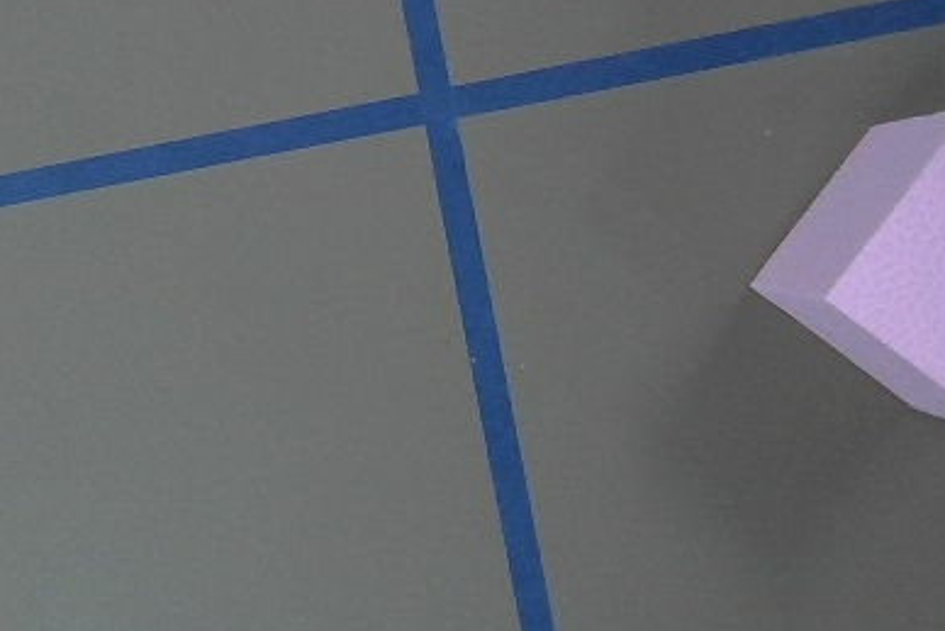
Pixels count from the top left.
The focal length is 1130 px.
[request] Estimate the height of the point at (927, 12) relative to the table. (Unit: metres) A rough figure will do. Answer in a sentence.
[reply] It's 0.00 m up.
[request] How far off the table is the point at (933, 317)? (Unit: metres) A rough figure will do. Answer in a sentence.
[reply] Its height is 0.06 m.
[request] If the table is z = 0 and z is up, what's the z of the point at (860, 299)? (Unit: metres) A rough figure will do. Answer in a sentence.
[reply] It's 0.06 m up.
